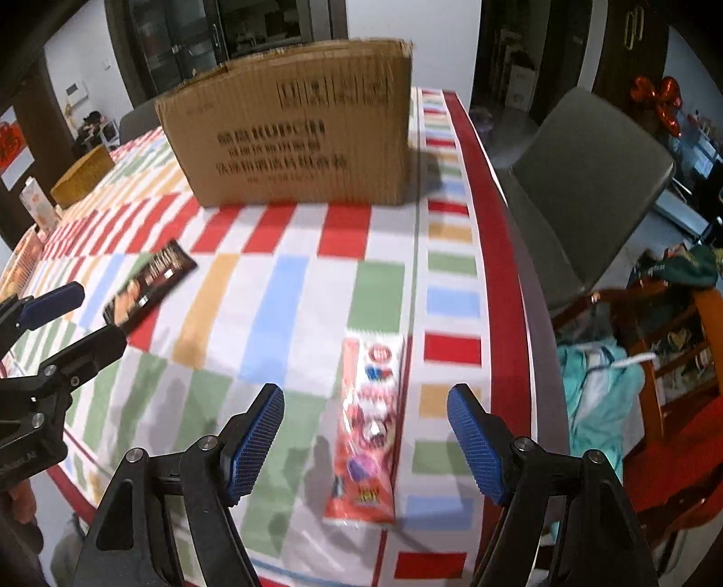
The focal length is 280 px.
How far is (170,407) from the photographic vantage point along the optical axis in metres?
0.17

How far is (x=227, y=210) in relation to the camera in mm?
273

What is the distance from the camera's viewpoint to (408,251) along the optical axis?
228mm

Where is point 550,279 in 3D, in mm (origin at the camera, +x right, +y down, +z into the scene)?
(400, -68, 505)

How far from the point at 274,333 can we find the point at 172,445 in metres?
0.12

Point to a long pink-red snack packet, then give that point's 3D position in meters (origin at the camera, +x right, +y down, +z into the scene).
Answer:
[368,429], at (0.002, 0.068, 0.150)

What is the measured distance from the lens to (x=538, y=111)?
2.07 metres

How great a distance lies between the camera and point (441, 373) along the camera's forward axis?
17.6 cm

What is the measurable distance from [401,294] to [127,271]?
0.32 m

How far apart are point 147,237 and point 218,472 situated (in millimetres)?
343

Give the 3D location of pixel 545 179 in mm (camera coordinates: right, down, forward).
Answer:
(466, -340, 551)

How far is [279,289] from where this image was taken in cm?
21.5

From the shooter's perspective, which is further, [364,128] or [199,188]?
[199,188]

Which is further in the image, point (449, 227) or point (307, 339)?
point (449, 227)

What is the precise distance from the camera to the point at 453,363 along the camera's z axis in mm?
179

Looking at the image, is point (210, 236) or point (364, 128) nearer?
point (364, 128)

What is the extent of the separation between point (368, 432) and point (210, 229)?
0.26 metres

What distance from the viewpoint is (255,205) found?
0.889 ft
